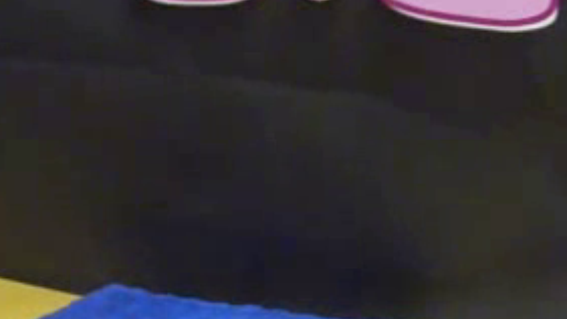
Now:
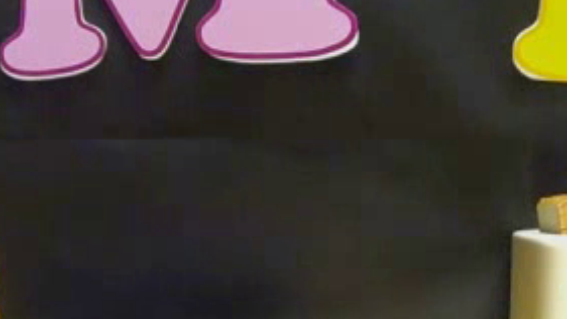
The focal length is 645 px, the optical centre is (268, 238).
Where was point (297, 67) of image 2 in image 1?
[483, 35]
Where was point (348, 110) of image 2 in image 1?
[524, 90]
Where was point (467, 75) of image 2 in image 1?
out of view
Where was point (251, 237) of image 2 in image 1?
[396, 211]
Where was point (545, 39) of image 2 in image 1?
out of view
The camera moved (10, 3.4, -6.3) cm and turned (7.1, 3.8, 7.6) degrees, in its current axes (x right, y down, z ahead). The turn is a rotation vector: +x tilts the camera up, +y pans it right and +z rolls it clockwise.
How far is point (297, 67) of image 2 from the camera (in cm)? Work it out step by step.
In image 1: (483, 35)
Lens distortion: too large to triangulate
Depth ≈ 62.2 cm
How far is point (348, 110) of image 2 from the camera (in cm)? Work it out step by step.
In image 1: (524, 90)
Lens distortion: too large to triangulate
Depth ≈ 62.8 cm
